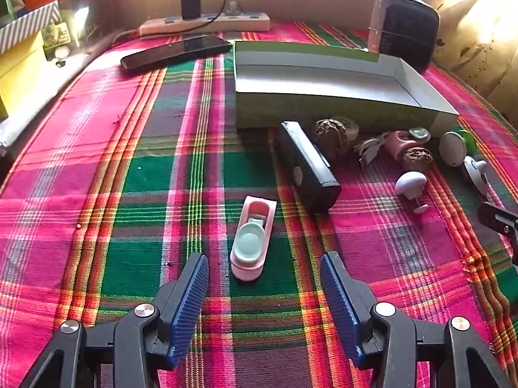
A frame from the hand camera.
Query: To centre the phone @ (177, 53) by trimming the frame, which side should I trim, right or left?
A: left
B: right
Result: B
Query: With only the camera's flash lighting them and equally reflective surfaces, which should I tell someone will look dimmer, the phone @ (177, 53) or the small white mushroom toy @ (412, 186)?
A: the small white mushroom toy
B: the phone
Result: B
Query: Filling the blank in 'the small white mushroom toy @ (412, 186) is to the ___ of the phone @ (177, 53)', which word makes it false, right or left?
A: left
B: right
Result: A
Query: If the image is turned a quarter turn counterclockwise, does the small white mushroom toy @ (412, 186) end up lower or higher than the charger @ (191, 2)?
A: higher
B: lower
Result: A
